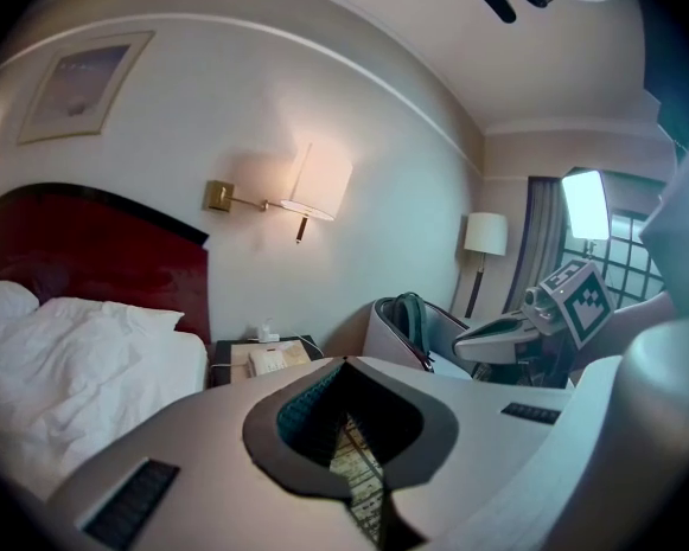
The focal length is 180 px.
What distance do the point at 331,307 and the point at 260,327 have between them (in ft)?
1.406

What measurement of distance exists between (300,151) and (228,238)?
49.0cm

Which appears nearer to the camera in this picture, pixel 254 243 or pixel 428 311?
pixel 254 243

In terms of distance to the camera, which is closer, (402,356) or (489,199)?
(402,356)

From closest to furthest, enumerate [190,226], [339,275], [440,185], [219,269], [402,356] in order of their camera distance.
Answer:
[190,226] → [219,269] → [402,356] → [339,275] → [440,185]

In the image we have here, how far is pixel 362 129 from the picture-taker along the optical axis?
0.872 m

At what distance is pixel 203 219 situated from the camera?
632mm

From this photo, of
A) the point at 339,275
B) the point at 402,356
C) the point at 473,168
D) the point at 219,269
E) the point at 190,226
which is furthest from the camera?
the point at 473,168

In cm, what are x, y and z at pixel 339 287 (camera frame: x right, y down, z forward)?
(-2.9, 7.2, 109.1)

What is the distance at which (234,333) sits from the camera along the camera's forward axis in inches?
32.79

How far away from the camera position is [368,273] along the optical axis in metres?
1.175

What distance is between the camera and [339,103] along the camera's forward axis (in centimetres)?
75.9

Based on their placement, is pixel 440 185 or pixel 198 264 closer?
pixel 198 264

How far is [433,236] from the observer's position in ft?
4.796

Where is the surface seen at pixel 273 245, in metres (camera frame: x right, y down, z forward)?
(-0.343, -0.141, 0.825)

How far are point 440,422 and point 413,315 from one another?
1151 millimetres

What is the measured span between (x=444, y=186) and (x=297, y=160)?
136.9 centimetres

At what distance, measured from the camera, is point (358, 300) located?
1.200m

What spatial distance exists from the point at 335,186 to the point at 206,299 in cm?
76.1

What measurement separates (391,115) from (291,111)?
2.319 ft

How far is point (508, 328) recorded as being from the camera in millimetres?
181

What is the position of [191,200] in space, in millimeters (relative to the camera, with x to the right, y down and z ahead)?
(-644, -306, 584)

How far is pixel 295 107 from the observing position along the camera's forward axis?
0.664 metres
